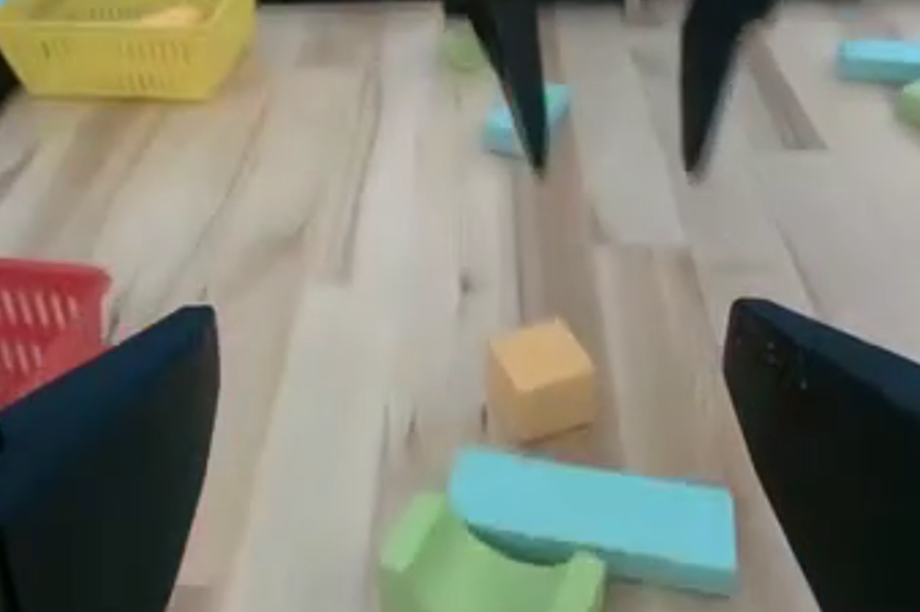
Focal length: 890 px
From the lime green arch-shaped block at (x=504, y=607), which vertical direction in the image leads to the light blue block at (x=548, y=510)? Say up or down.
up
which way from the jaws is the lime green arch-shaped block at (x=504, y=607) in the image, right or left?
right
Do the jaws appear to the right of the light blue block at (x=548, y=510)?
No.
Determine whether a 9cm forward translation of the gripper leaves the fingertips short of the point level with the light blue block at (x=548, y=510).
Yes.
